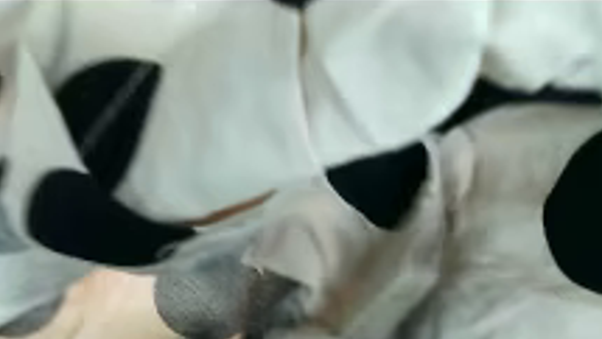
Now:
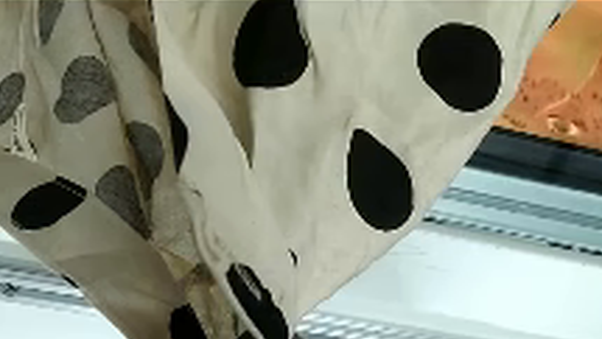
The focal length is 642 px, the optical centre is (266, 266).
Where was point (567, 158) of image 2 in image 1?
out of view
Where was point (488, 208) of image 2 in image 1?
out of view
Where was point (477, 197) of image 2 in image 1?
out of view
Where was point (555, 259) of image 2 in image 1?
out of view
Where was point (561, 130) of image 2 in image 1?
out of view
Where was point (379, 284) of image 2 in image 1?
out of view
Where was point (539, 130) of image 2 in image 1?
out of view
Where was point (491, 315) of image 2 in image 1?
out of view
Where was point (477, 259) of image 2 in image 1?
out of view
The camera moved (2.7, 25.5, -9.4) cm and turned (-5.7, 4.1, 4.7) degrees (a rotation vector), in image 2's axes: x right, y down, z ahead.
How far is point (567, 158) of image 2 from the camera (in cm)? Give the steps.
Same point in image 1: out of view, so can't triangulate
Depth ≈ 38.2 cm
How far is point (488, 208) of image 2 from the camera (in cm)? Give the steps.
Same point in image 1: out of view, so can't triangulate
Depth ≈ 39.7 cm
